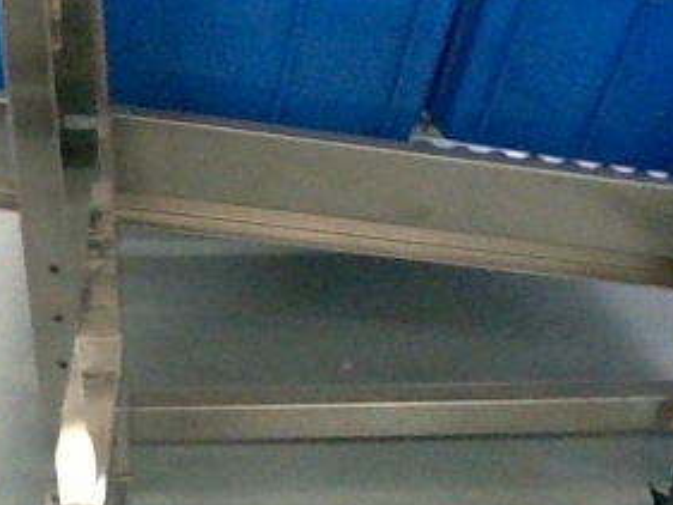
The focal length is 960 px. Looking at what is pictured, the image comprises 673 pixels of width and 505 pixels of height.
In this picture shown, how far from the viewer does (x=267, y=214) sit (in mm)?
861

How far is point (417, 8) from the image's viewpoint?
0.83 metres

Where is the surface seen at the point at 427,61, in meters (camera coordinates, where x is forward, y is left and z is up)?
(0.864, -0.077, 0.168)

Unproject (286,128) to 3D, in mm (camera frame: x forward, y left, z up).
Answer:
(840, 46, 109)

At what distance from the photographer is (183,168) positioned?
821mm

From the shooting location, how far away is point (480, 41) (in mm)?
871

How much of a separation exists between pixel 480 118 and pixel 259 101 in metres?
0.21

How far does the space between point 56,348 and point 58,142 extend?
0.19 metres

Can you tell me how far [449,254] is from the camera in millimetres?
917

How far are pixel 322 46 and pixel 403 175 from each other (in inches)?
5.28

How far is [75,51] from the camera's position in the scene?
2.114 feet

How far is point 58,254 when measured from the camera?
2.434 feet

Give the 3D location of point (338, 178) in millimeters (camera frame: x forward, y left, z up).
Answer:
(854, 0, 65)

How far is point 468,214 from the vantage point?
2.943 ft

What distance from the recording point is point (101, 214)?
2.316 ft
